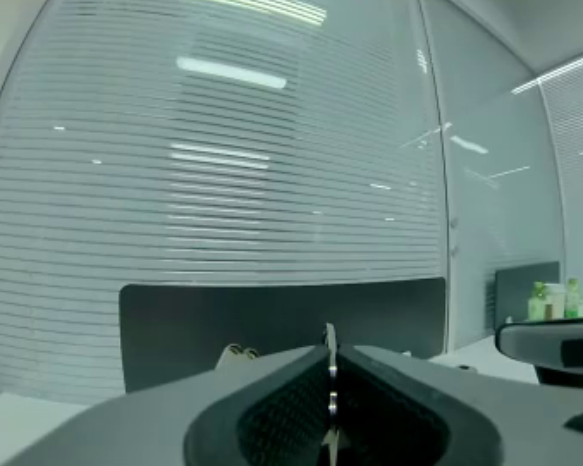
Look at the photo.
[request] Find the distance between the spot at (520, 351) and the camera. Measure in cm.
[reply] 13.8
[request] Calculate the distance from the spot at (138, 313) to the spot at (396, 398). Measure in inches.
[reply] 19.2
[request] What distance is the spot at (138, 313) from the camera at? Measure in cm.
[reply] 43.5
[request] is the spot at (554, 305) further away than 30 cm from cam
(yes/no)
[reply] Yes
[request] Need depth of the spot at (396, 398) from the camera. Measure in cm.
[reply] 7.0
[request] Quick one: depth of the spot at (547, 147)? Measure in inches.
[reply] 45.0
